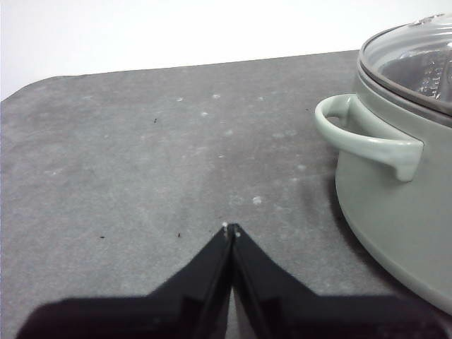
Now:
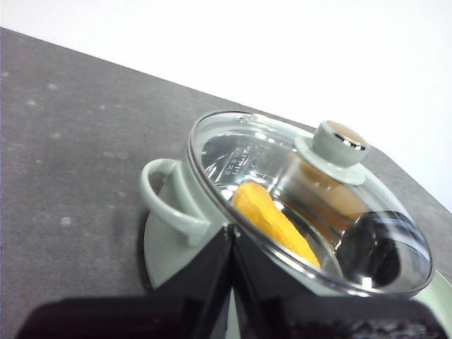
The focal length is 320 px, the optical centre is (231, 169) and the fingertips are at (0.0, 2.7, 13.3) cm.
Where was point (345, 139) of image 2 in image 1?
out of view
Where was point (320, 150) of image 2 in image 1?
out of view
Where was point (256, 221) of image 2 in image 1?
out of view
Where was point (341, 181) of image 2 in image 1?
out of view
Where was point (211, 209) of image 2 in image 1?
[419, 124]
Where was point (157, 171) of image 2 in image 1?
[332, 112]
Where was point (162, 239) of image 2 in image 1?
[363, 185]
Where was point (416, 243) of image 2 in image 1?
out of view
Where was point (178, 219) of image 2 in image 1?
[376, 147]
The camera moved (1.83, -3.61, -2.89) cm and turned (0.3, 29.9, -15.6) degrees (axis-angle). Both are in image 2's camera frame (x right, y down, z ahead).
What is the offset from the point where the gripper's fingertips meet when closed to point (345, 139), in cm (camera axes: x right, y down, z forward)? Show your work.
In image 1: out of view, so can't triangulate
Estimated depth ≈ 26.0 cm
Right of the camera = (x - centre x) * depth / focal length = (345 - 231) * 26.0 / 320 = 9.3 cm
Down from the camera = (y - centre y) * depth / focal length = (139 - 169) * 26.0 / 320 = -2.4 cm
Offset = (right, down, depth) - fingertips = (9.3, -2.4, 26.0) - (0.0, 2.7, 13.3) = (9.3, -5.1, 12.7) cm
Between the fingers? no
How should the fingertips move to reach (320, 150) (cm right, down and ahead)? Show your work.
In image 1: out of view, so can't triangulate
Estimated depth ≈ 27.2 cm
Right of the camera = (x - centre x) * depth / focal length = (320 - 231) * 27.2 / 320 = 7.6 cm
Down from the camera = (y - centre y) * depth / focal length = (150 - 169) * 27.2 / 320 = -1.6 cm
Offset = (right, down, depth) - fingertips = (7.6, -1.6, 27.2) - (0.0, 2.7, 13.3) = (7.6, -4.3, 13.9) cm
Between the fingers? no
